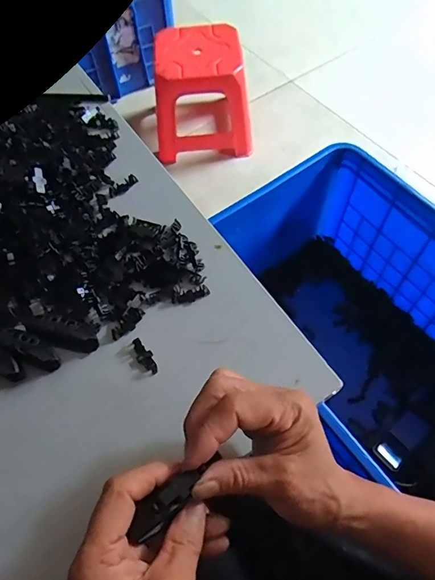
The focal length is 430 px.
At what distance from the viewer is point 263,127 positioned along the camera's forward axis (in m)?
1.326

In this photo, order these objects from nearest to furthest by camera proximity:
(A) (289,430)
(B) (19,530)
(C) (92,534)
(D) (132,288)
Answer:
(C) (92,534) → (A) (289,430) → (B) (19,530) → (D) (132,288)

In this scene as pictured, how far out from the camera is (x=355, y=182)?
2.893 feet

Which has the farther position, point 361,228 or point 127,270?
point 361,228

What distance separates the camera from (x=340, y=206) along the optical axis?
3.184 feet

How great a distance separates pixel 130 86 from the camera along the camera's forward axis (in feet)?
4.815

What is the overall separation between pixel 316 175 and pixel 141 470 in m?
0.751

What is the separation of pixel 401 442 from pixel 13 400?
703 millimetres

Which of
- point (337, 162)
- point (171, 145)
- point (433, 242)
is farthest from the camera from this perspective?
point (171, 145)

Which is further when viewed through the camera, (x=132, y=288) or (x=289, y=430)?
(x=132, y=288)

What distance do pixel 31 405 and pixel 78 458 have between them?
63 mm

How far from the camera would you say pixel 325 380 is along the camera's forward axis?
36.1 cm

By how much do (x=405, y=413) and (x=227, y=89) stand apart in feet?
2.887

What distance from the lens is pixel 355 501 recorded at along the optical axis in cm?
26.9

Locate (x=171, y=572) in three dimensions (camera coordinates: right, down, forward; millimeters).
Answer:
(-24, 145, 222)

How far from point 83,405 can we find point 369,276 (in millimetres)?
808

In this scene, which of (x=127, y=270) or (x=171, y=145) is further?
(x=171, y=145)

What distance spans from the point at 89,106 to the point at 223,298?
0.321 m

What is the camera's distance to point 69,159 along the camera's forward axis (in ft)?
1.501

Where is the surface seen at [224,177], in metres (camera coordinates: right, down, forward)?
(0.021, -0.339, 1.305)

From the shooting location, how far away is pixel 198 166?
4.255 ft

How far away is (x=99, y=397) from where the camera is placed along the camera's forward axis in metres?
0.368

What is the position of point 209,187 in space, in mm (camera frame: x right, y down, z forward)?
(-25, -310, 1308)
